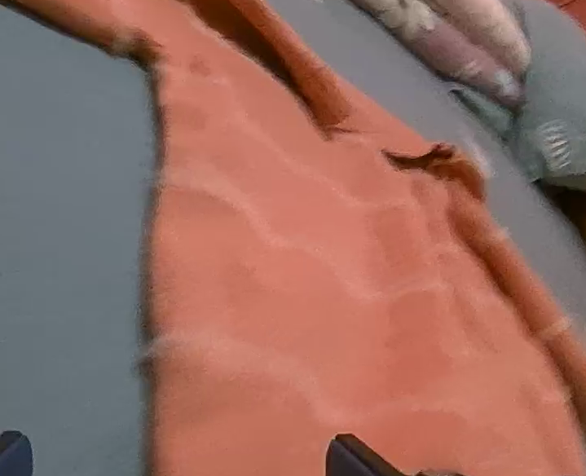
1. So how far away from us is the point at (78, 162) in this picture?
24.0 cm
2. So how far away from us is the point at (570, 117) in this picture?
117.0 cm
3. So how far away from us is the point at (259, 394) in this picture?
21.8 cm
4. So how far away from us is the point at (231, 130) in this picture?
31.5 cm
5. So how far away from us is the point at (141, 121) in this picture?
29.3 cm
